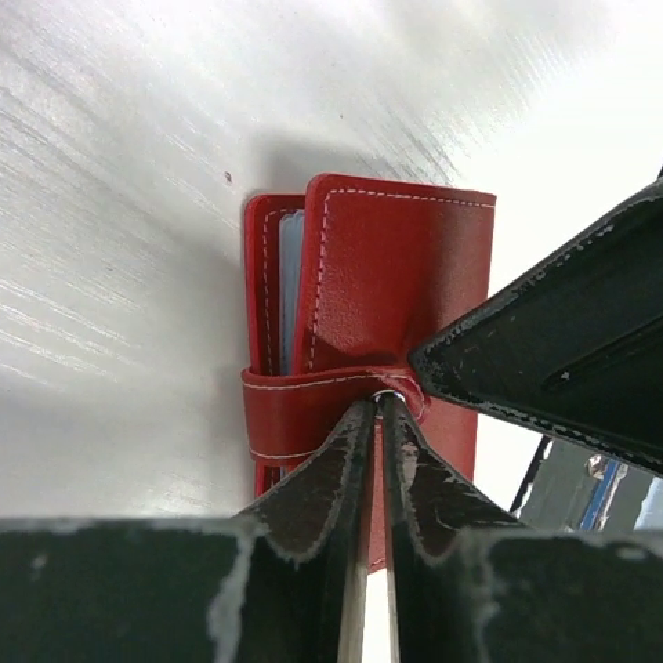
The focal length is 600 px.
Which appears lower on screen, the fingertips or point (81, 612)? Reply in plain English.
Point (81, 612) is lower in the picture.
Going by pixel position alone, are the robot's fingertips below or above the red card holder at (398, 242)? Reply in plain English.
In the picture, the robot's fingertips are below the red card holder at (398, 242).
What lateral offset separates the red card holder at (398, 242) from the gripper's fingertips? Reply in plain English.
To be in line with the red card holder, the fingertips should slide 0.006m right.
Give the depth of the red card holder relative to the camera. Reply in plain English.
The camera sees the red card holder at a depth of 0.145m.
